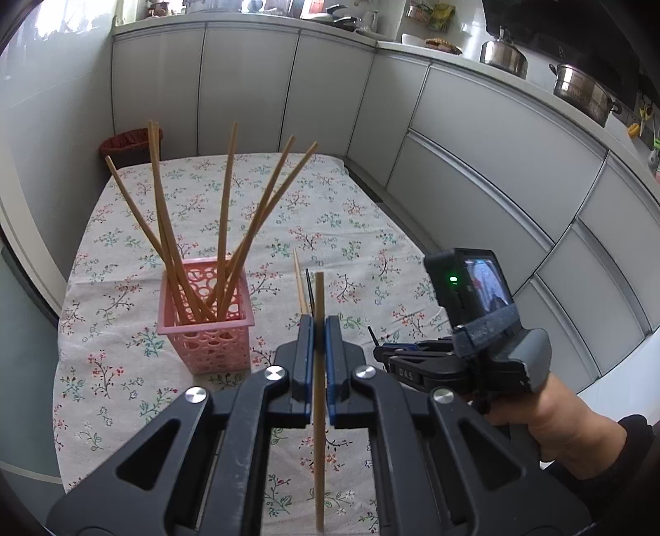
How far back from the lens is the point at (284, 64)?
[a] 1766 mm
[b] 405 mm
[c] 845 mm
c
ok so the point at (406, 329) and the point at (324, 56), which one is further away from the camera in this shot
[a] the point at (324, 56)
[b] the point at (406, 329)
a
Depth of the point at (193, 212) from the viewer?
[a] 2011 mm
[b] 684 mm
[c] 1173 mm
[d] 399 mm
d
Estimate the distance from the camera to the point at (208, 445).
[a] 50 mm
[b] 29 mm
a
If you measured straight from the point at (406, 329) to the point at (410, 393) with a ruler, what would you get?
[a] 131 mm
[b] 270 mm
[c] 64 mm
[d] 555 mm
b
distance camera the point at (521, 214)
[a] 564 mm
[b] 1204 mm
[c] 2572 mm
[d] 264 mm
a
